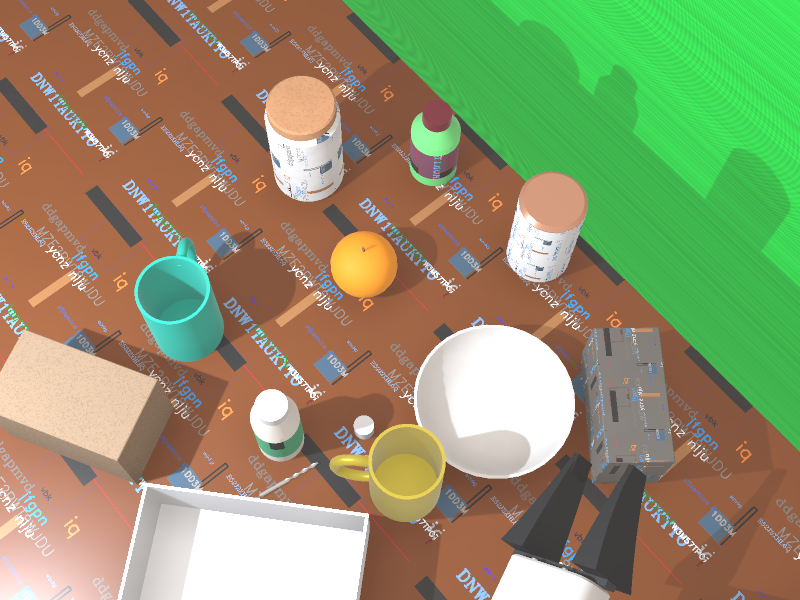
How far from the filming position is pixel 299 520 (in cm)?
103.4

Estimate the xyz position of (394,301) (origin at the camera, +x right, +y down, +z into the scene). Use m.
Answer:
(-0.006, 0.002, 1.140)

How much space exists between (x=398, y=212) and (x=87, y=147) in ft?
1.14

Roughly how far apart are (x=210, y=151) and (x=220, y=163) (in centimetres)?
1.9

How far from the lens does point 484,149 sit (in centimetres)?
121.3

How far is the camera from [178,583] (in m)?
1.02

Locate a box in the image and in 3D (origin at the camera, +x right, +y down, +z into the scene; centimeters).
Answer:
(626,404), at (20.8, 9.6, 101.9)

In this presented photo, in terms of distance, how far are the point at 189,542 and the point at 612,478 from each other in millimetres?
403

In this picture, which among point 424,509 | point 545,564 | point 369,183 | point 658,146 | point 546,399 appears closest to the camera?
point 545,564

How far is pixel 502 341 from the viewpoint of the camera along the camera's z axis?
110.0 centimetres

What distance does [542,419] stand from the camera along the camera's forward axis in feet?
3.55

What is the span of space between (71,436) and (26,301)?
0.683 feet

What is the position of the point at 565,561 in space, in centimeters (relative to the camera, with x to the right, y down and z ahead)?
(15.5, 24.5, 103.8)

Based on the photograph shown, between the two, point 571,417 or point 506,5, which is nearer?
point 571,417

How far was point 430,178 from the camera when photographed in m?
1.18

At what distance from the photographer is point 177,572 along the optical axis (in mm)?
1025

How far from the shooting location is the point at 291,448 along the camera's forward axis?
3.426 ft

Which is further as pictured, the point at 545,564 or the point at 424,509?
the point at 424,509
